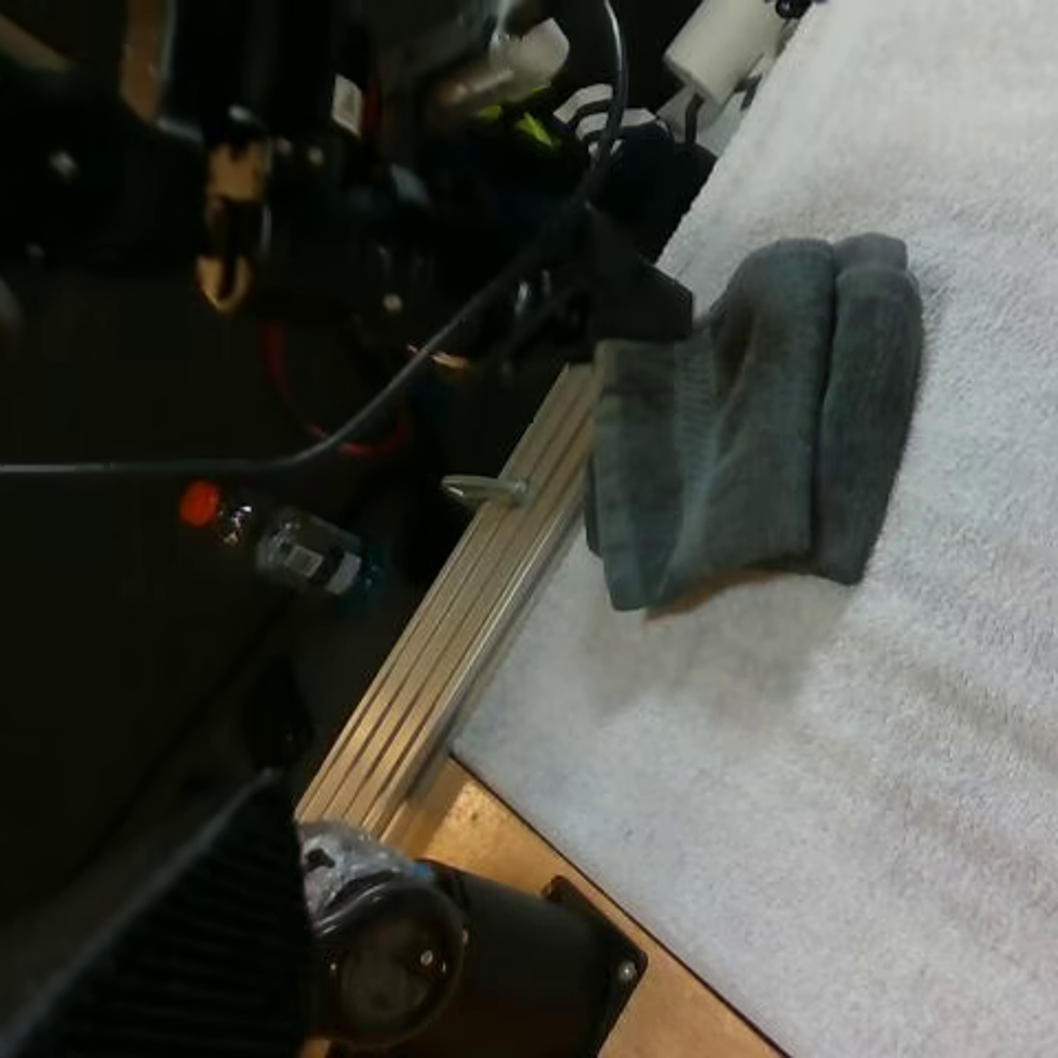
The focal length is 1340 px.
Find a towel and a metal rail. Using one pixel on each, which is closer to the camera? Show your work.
Towel: at (763, 422), depth ≈ 60.0 cm
Metal rail: at (488, 598), depth ≈ 74.1 cm
Compare the depths: 60.0 < 74.1
Answer: towel
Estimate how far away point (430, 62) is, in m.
0.478
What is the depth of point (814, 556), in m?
0.564
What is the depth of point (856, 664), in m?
0.530
